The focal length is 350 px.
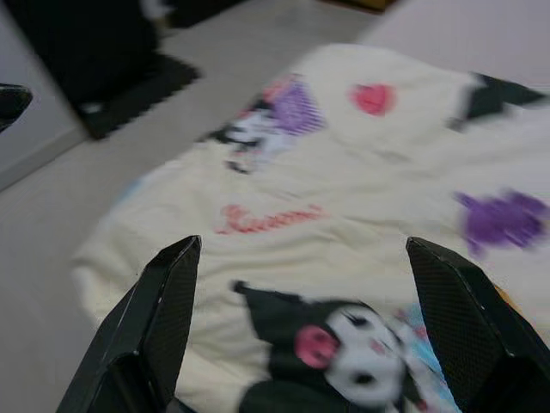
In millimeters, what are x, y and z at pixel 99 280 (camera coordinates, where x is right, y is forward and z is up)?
(-240, 482, -102)

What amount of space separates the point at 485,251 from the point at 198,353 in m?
0.358

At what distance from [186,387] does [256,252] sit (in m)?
0.170

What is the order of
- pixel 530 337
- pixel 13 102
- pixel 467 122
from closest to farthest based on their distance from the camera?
1. pixel 530 337
2. pixel 13 102
3. pixel 467 122

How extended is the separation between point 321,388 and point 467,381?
313 mm

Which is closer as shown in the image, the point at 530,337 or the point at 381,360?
the point at 530,337

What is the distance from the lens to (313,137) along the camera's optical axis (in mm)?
562

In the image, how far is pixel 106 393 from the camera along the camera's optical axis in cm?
6.2

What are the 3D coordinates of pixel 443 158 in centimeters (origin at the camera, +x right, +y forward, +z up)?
(24.4, 51.1, 6.8)

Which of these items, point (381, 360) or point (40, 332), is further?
point (40, 332)

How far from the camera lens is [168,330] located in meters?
0.079

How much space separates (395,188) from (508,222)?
0.140 meters

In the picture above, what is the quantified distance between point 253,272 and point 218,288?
0.046 m

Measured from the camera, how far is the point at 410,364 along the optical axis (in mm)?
347

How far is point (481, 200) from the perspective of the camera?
0.458m

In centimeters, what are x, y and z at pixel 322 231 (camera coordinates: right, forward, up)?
(6.2, 46.3, -3.3)

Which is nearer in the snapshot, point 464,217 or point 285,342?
point 285,342

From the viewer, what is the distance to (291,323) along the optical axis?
37.9 cm

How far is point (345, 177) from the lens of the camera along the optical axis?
1.689 ft

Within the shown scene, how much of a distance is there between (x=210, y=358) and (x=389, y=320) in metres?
0.201

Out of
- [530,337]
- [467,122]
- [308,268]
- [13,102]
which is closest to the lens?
[530,337]

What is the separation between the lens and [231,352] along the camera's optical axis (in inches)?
15.36

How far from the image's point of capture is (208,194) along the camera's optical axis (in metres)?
0.521
